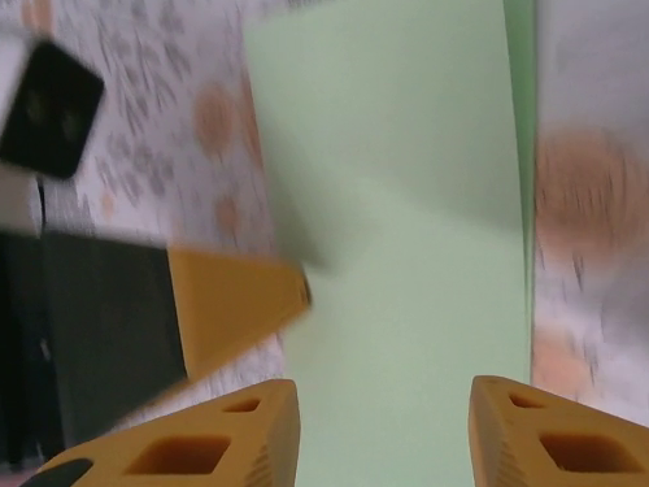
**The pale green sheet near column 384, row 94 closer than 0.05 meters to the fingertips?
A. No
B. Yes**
A

